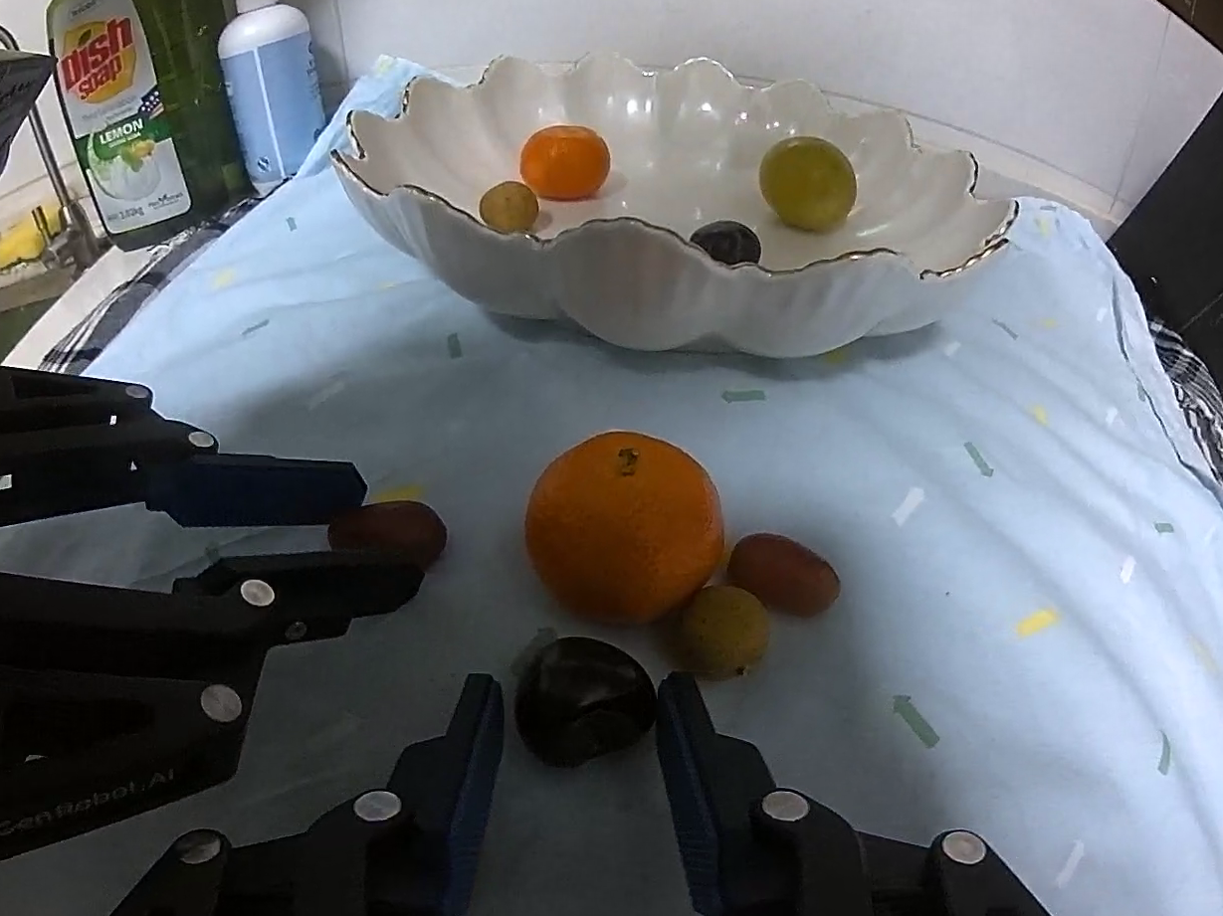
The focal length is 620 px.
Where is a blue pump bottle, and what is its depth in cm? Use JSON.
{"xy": [273, 80], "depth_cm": 26.3}
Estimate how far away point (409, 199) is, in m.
0.146
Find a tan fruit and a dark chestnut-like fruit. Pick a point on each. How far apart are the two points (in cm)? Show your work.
Tan fruit: at (725, 632), depth ≈ 13.0 cm
Dark chestnut-like fruit: at (586, 713), depth ≈ 11.4 cm
Difference in the image plane ≈ 3.3 cm
Depth difference = 13.0 - 11.4 = 1.6 cm
Straight-line distance = √(difference in the image plane² + depth difference²) = √(3.3² + 1.6²) = 3.7 cm
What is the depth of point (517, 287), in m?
0.170
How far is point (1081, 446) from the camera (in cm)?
18.8
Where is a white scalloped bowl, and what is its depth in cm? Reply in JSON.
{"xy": [770, 298], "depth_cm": 14.6}
